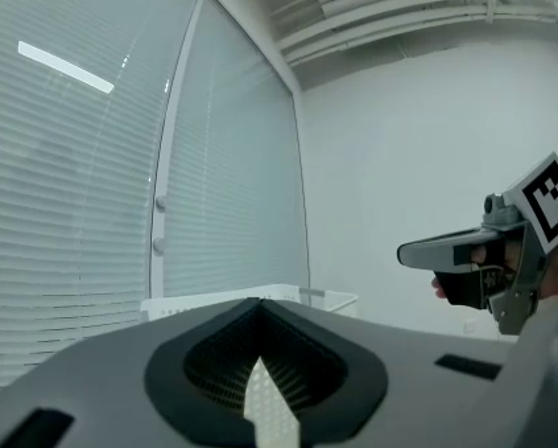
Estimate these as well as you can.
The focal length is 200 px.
Of pixel (x=354, y=267) and pixel (x=325, y=58), the one nearer the lens is pixel (x=354, y=267).
From the camera's viewpoint, the closer of pixel (x=206, y=255) and pixel (x=309, y=126) is pixel (x=206, y=255).
The image puts pixel (x=424, y=179) at a depth of 1.10m.
The depth of pixel (x=335, y=127) is 1.37m.
Judging by eye, pixel (x=420, y=72) is 1.14m from the camera.
Pixel (x=206, y=255) and pixel (x=309, y=126) are 1.31m apart.
Between pixel (x=420, y=72) and pixel (x=335, y=127), the distance is 0.86m.
